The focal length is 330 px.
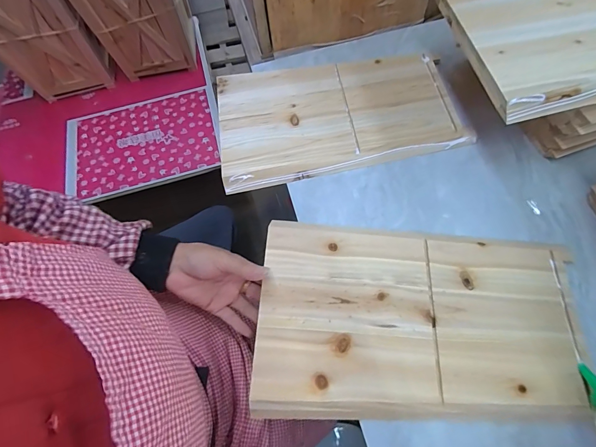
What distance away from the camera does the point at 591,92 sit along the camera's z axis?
0.376 metres

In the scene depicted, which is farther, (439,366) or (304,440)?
(304,440)

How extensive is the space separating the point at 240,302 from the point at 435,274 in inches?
9.84

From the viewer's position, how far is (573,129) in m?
0.420

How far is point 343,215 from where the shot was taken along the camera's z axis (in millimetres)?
465

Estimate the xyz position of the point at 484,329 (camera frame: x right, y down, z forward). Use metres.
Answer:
(0.209, 0.119, 0.374)

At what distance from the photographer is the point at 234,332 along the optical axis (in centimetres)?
47.4

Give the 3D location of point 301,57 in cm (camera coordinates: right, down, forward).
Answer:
(0.7, -30.4, 61.1)

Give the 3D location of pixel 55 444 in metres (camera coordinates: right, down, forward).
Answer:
(-0.127, 0.116, 0.175)

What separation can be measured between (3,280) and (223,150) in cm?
35.5

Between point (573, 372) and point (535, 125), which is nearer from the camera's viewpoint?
point (573, 372)

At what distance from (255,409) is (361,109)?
43.4cm

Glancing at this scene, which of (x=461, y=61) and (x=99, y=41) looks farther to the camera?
(x=99, y=41)

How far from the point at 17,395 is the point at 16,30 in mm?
983

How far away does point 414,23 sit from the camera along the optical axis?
61.5cm

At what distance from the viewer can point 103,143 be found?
0.910 metres

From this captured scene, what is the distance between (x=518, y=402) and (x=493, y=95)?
0.336 meters

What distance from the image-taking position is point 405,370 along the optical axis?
361 mm

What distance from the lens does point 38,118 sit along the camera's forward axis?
38.51 inches

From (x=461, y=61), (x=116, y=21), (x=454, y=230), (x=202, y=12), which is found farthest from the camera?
(x=202, y=12)

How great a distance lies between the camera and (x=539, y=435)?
1.130 ft

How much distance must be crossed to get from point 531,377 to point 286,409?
0.260 m

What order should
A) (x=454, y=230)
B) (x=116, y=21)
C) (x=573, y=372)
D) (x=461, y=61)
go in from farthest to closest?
(x=116, y=21) → (x=461, y=61) → (x=454, y=230) → (x=573, y=372)
